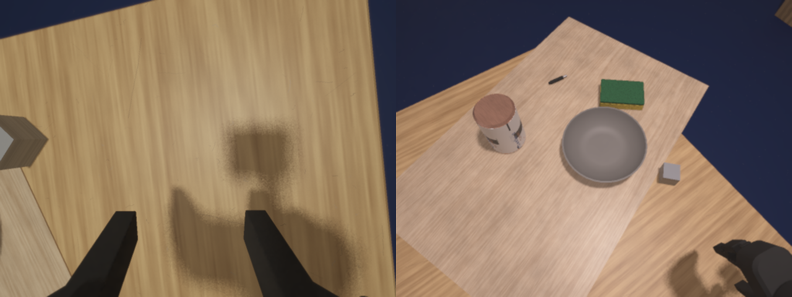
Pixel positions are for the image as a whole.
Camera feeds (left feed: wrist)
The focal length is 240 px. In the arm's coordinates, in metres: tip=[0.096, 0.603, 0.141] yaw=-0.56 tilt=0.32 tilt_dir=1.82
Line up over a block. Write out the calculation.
Block: at (18, 142)
Going straight down, the gripper lands at: (213, 189)
Error right in the picture ≈ -0.153 m
Error up in the picture ≈ 0.037 m
Picture right, in the arm's axes = (cos(yaw), sin(yaw)) = (cos(-0.56), sin(-0.56)) = (0.847, -0.531)
Picture up, in the arm's axes = (-sin(yaw), cos(yaw)) = (0.531, 0.847)
Move = error right × picture right + error up × picture up = -0.153 × (0.847, -0.531) + 0.037 × (0.531, 0.847) = (-0.110, 0.113) m
New position = tip + move = (0.096, 0.603) + (-0.110, 0.113) = (-0.014, 0.716) m
Distance to move = √((-0.110)² + 0.113²) = 0.158 m
Lined up to begin with (within 0.02 m)? 0.158 ≥ 0.02, so no
